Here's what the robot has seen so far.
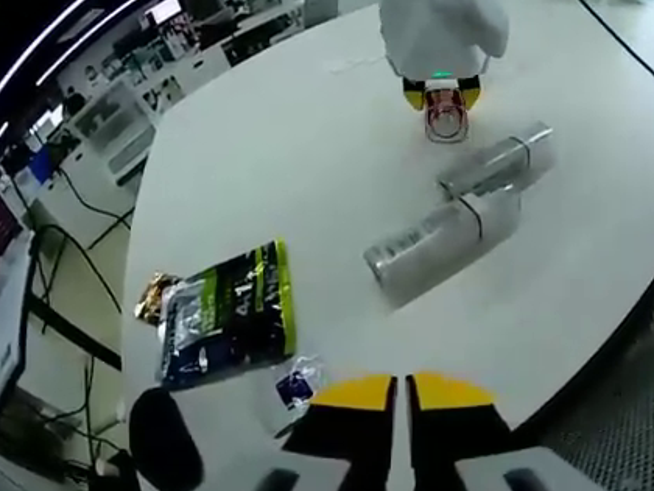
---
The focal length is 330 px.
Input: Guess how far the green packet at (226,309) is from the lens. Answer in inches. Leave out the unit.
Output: 11.0
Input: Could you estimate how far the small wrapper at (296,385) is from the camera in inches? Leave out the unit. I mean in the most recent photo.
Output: 8.4
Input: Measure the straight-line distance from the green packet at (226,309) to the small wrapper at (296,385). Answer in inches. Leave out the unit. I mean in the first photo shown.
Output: 4.0
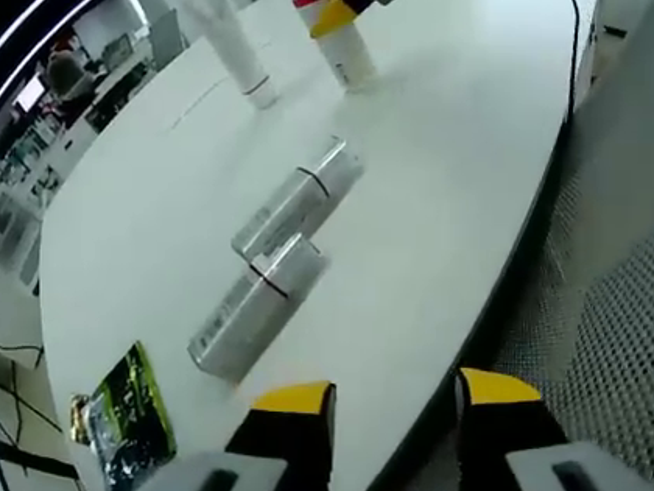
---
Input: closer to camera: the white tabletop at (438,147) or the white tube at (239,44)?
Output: white tabletop
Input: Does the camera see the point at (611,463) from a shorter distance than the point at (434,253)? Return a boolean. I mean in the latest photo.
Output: True
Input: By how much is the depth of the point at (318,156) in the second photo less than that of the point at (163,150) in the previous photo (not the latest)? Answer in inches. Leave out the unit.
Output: 16.1
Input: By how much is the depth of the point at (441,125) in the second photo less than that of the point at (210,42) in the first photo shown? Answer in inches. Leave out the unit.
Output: 67.1
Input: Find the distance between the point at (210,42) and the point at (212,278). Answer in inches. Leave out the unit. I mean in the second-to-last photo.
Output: 92.4
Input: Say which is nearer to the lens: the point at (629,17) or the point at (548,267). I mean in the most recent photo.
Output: point at (548,267)
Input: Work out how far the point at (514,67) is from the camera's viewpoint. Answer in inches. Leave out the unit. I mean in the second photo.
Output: 10.7
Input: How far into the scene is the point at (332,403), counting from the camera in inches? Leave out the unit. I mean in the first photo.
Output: 3.7
